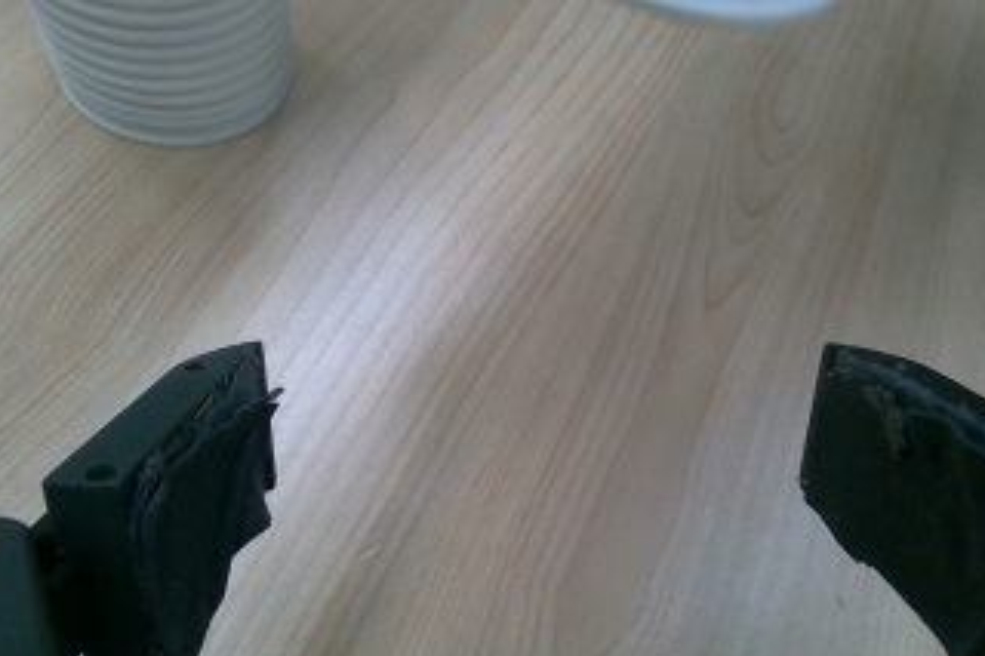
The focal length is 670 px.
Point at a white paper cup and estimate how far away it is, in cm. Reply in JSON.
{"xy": [173, 69], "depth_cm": 18.2}
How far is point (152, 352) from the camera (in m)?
0.176
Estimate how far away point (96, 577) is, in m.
0.065
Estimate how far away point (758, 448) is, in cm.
20.0
